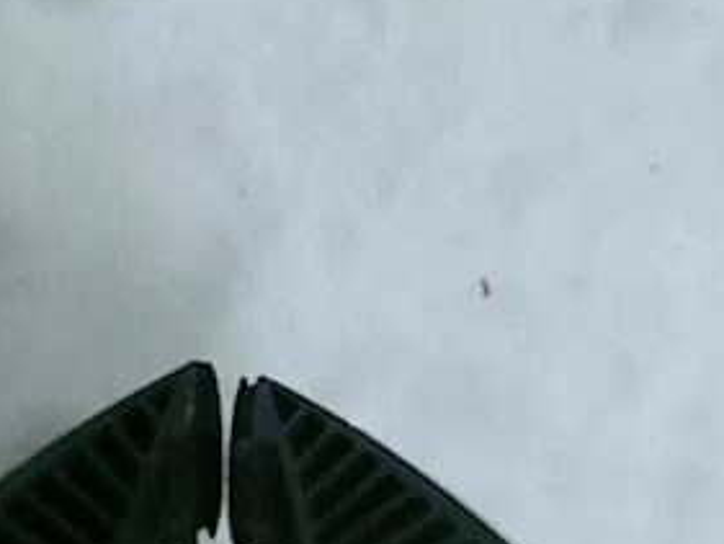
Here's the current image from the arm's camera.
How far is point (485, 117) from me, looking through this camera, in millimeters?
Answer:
~186 millimeters
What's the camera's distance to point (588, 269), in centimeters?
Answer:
~18.8 centimeters
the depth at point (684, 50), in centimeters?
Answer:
~19.2 centimeters
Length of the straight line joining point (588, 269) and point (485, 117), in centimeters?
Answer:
~2.9 centimeters
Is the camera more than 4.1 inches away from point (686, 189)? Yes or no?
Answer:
yes
